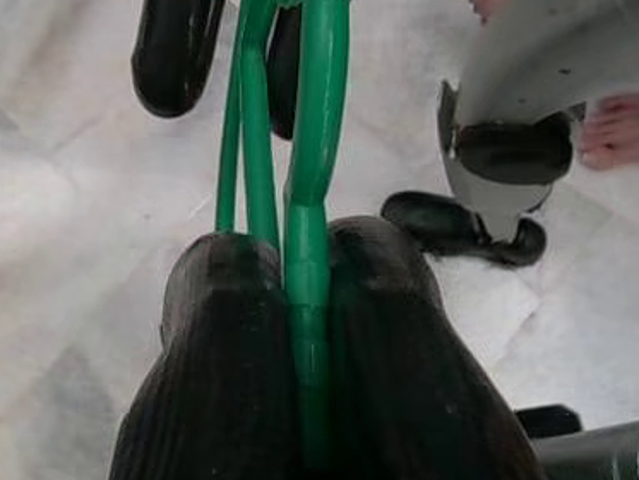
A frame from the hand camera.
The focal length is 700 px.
the camera and the spot at <406, 167> less than 100 centimetres apart? Yes or no?
yes
the camera and the spot at <593, 388> less than 100 centimetres apart? Yes or no?
yes
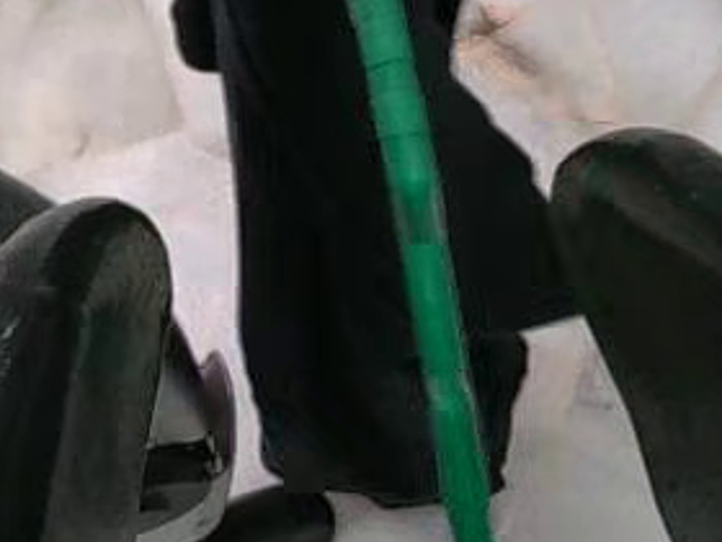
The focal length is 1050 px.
the camera and the spot at <83, 230> less than 14 centimetres apart? Yes or no?
yes
the camera and the spot at <537, 450> less than 200 centimetres apart? Yes or no?
yes
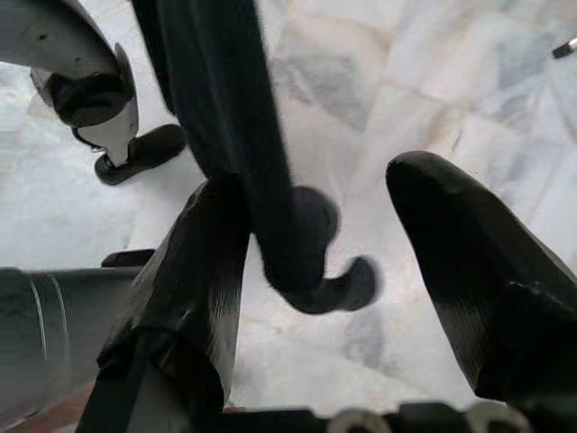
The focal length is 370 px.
the camera and the spot at <407, 345> less than 110 centimetres apart? Yes or no?
yes
the camera and the spot at <389, 36> less than 40 centimetres apart? Yes or no?
no
